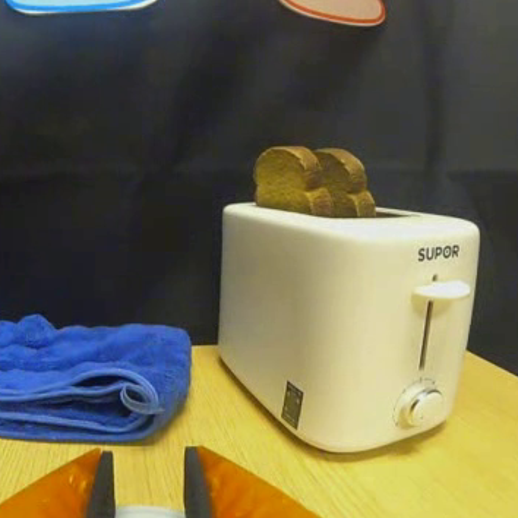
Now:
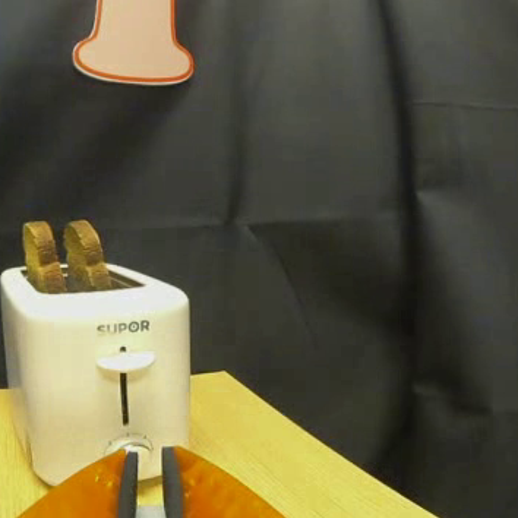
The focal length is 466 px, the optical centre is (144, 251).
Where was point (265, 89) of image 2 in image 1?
[453, 40]
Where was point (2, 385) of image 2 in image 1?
[210, 341]
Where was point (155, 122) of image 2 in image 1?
[353, 63]
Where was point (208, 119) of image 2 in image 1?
[403, 64]
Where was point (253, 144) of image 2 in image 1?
[449, 93]
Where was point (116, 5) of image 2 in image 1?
out of view
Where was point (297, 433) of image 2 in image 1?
out of view
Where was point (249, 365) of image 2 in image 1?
hidden
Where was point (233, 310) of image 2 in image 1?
hidden
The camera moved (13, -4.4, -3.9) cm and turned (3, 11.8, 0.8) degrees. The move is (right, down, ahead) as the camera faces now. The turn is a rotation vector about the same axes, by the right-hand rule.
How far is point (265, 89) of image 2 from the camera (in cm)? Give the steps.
In image 1: (453, 40)
Lens distortion: too large to triangulate
Depth ~ 56.7 cm
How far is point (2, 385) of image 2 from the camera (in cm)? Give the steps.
In image 1: (210, 341)
Lens distortion: too large to triangulate
Depth ~ 51.8 cm
